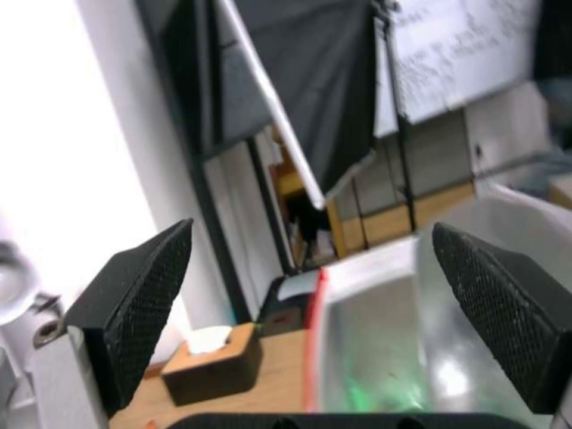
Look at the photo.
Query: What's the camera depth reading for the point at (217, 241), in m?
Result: Around 0.875m
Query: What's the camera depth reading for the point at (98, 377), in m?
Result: Around 0.071m
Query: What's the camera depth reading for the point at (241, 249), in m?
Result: Around 1.133m
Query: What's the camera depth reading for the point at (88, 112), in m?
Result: Around 0.710m
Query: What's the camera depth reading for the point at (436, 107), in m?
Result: Around 2.080m
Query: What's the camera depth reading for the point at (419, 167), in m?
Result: Around 2.343m
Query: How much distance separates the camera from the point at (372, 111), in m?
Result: Around 0.909m
